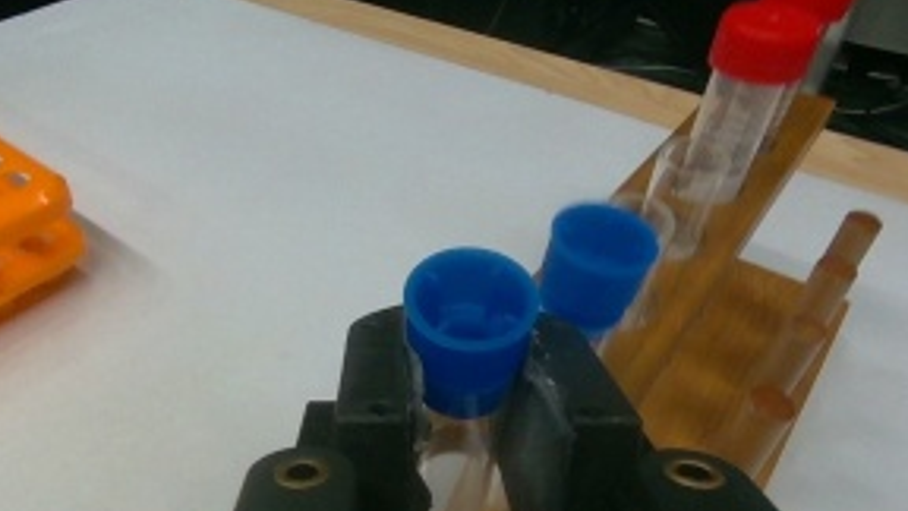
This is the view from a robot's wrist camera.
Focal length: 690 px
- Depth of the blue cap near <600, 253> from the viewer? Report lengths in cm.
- Close to 8.9 cm.
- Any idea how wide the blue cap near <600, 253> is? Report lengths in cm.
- About 1.2 cm across.
